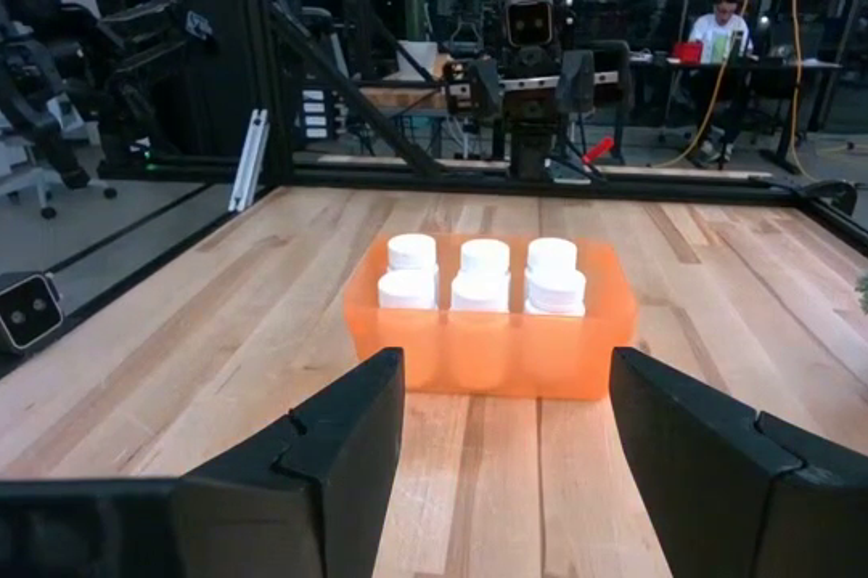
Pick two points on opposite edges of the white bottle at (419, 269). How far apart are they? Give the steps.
True span ≈ 3.3 cm
Edge pixels: (388, 269), (438, 269)
Span in the image = 438 − 388 = 50 px
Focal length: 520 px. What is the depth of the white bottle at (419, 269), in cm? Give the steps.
Depth = focal length × true span ÷ span in the image = 520 × 3.3 ÷ 50 = 34.3 cm
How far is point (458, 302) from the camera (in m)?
0.321
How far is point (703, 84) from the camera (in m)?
3.580
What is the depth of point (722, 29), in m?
3.441
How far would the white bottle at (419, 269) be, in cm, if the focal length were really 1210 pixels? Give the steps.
Depth = focal length × true span ÷ span in the image = 1210 × 3.3 ÷ 50 = 79.9 cm
